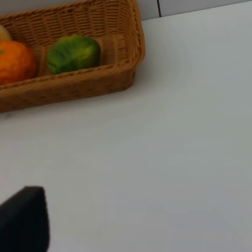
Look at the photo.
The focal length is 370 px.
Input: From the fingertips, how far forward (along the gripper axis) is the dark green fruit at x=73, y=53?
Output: Roughly 16.5 in.
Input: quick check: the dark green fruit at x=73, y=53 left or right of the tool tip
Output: Should be left.
